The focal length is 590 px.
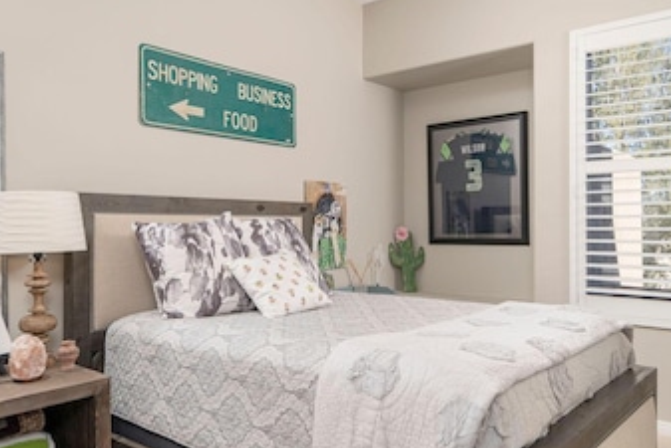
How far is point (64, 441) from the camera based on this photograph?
2.42m

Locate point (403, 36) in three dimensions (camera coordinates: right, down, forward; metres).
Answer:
(0.51, -1.37, 4.56)

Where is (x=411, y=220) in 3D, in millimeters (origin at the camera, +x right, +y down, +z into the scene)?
(656, -17, 5145)

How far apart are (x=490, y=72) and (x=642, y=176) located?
160cm

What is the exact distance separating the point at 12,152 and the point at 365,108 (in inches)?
109

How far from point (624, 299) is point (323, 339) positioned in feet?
7.29

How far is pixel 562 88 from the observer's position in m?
3.76

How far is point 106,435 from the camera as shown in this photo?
7.36ft

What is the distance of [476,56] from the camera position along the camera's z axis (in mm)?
4201

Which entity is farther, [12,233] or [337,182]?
[337,182]

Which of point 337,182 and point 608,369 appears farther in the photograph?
point 337,182

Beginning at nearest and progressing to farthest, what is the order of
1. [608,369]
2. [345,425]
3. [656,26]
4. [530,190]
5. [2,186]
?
[345,425], [608,369], [2,186], [656,26], [530,190]

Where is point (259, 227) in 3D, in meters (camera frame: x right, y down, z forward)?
(-0.41, 0.03, 3.27)

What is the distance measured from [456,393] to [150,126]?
2.47m

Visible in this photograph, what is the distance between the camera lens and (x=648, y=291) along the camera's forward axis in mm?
3369

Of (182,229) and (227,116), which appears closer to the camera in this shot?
(182,229)

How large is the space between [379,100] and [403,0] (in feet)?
2.52

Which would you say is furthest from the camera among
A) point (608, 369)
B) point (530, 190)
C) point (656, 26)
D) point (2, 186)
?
point (530, 190)

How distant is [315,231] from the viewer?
13.9 ft

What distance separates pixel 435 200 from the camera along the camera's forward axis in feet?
16.3

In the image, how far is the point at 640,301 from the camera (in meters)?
3.40

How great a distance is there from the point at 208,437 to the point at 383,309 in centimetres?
112

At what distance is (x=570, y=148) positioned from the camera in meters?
3.68
